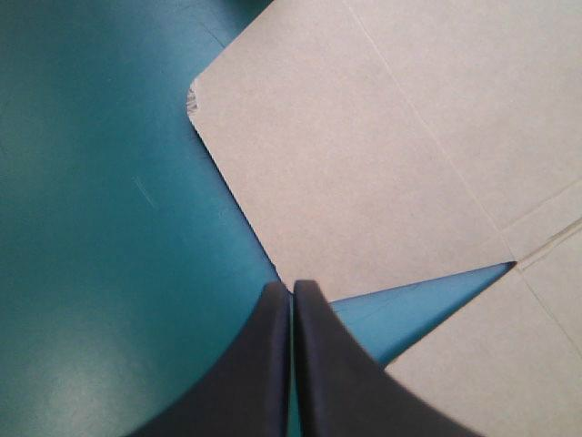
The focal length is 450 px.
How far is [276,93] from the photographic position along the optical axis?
23.2cm

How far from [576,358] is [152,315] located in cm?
19.2

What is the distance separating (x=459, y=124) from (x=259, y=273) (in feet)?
0.413

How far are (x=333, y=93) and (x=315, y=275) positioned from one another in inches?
3.70

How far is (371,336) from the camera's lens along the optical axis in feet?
0.670

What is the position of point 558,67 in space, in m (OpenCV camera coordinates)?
(0.142, -0.067, 0.239)

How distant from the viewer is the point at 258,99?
0.231 meters

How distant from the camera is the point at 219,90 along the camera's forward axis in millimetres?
232

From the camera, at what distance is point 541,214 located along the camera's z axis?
220 mm

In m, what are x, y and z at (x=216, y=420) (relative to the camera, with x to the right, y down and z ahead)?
(-0.010, 0.031, 0.062)

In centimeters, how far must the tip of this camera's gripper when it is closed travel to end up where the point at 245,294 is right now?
9.1

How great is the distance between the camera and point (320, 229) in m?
0.216

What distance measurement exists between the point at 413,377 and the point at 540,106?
0.149 metres

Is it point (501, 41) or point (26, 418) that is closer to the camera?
point (26, 418)

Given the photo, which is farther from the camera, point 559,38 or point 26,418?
point 559,38

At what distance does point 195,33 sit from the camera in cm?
24.0

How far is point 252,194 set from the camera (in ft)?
0.719

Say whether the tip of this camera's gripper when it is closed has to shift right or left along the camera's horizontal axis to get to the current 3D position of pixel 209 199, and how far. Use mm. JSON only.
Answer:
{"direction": "left", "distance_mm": 39}

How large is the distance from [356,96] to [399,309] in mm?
108

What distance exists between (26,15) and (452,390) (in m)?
0.280

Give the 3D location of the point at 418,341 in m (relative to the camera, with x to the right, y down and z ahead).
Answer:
(0.059, 0.066, 0.204)

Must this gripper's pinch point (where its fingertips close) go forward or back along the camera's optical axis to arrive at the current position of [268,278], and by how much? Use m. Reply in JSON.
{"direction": "forward", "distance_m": 0.090}

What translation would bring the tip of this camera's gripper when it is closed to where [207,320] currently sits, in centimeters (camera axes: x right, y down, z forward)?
(-3.8, 2.5, 8.4)

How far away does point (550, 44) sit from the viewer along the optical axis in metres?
0.241
